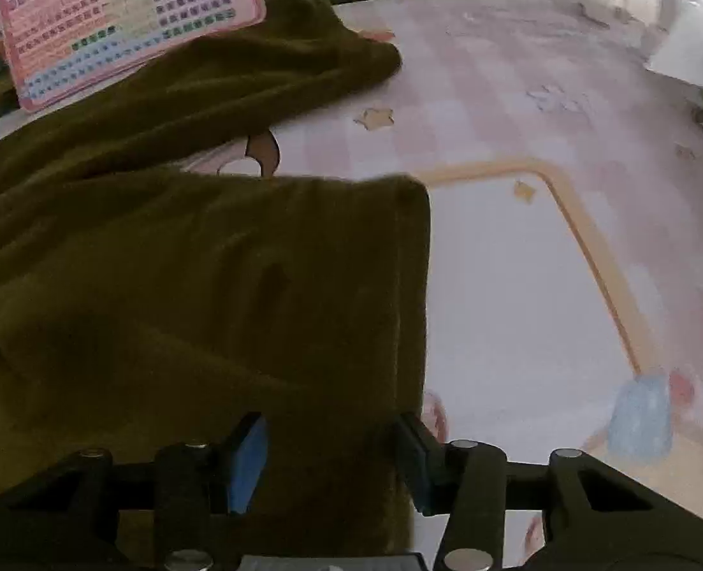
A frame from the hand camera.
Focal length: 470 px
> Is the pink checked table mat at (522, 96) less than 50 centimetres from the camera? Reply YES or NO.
YES
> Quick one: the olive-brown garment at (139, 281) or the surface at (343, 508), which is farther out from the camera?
the olive-brown garment at (139, 281)
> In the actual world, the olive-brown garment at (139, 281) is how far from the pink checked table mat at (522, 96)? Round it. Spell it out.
twenty-six centimetres
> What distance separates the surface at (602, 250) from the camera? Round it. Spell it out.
twenty centimetres
